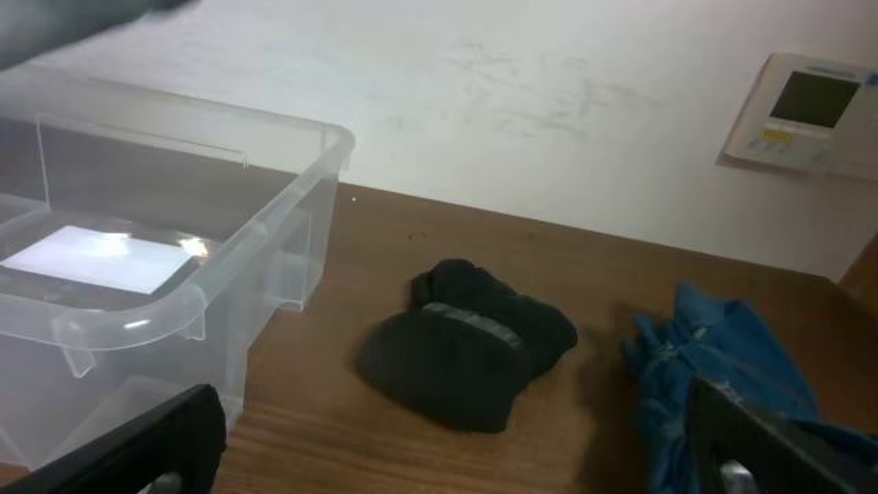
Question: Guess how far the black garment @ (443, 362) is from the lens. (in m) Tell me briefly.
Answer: Looking through the camera, the black garment @ (443, 362) is about 0.297 m away.

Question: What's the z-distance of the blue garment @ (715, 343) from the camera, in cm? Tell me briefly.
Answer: The distance between the lens and the blue garment @ (715, 343) is 34.2 cm.

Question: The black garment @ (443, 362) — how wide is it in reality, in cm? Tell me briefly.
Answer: In reality, the black garment @ (443, 362) is 10.5 cm wide.

